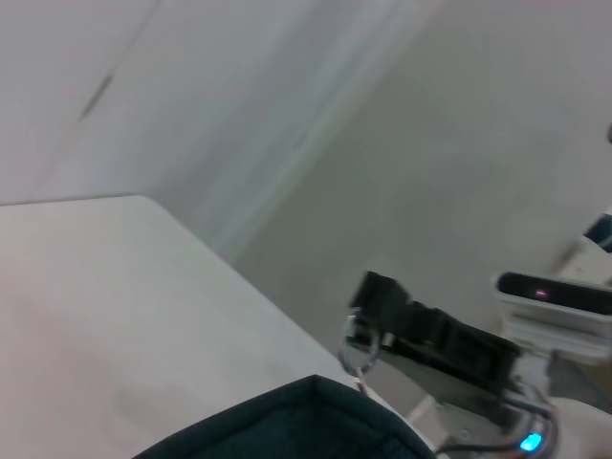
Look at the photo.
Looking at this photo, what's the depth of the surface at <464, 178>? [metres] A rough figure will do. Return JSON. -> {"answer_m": 1.52}
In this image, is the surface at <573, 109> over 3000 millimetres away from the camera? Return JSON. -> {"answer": false}
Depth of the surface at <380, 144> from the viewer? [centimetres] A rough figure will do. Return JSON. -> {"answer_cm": 152}
